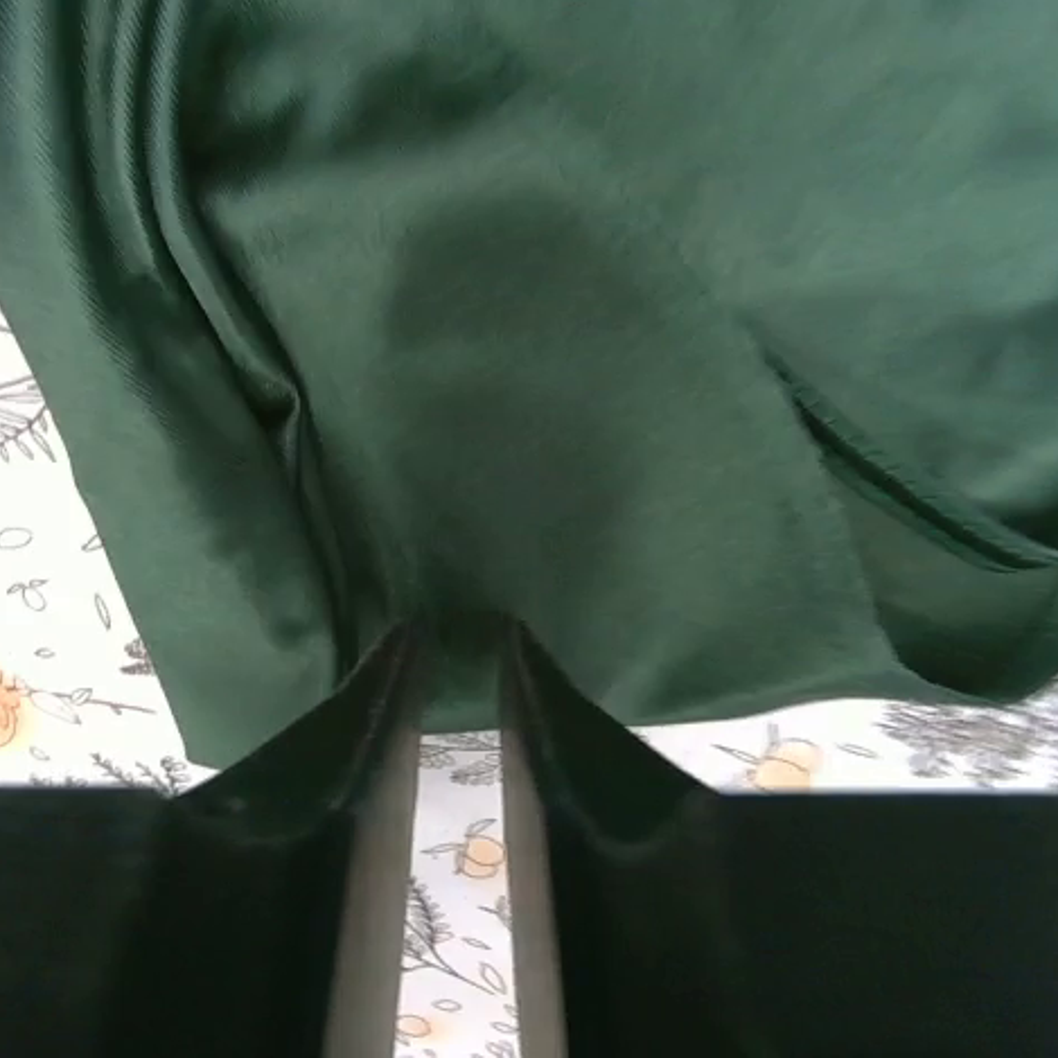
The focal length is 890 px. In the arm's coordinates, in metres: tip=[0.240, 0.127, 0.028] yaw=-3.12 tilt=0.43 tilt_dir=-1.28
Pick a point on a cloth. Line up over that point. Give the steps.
Cloth: pixel (716, 325)
Where the gripper would land: (467, 610)
Error right in the picture ≈ 0.036 m
Error up in the picture ≈ 0.052 m
Picture right, in the arm's axes = (cos(yaw), sin(yaw)) = (cos(-3.12), sin(-3.12)) = (-1.000, -0.022)
Picture up, in the arm's axes = (-sin(yaw), cos(yaw)) = (0.022, -1.000)
Move = error right × picture right + error up × picture up = 0.036 × (-1.000, -0.022) + 0.052 × (0.022, -1.000) = (-0.035, -0.053) m
Target = tip + move = (0.240, 0.127) + (-0.035, -0.053) = (0.205, 0.074) m
Distance to move = √((-0.035)² + (-0.053)²) = 0.064 m
Already lined up (within 0.02 m)? 0.064 ≥ 0.02, so no
